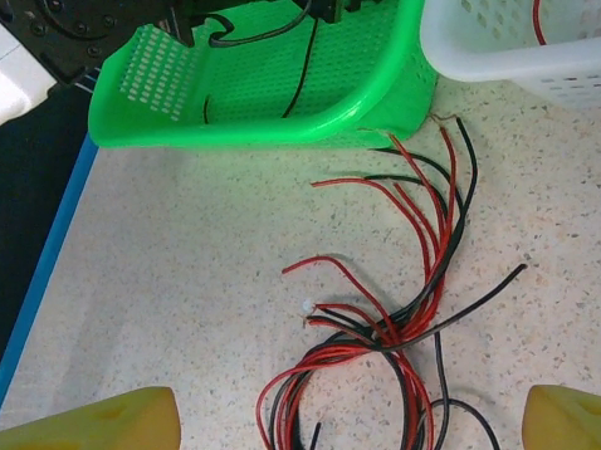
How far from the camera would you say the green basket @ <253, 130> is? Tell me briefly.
31.9 cm.
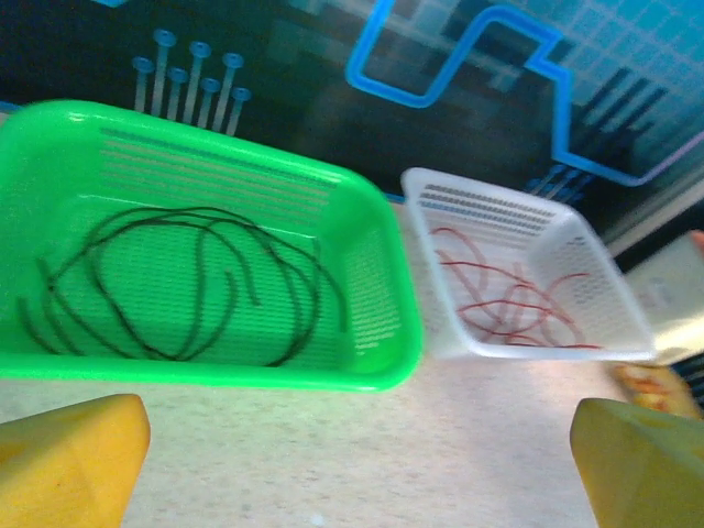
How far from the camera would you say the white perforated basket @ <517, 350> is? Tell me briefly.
44.1 cm.
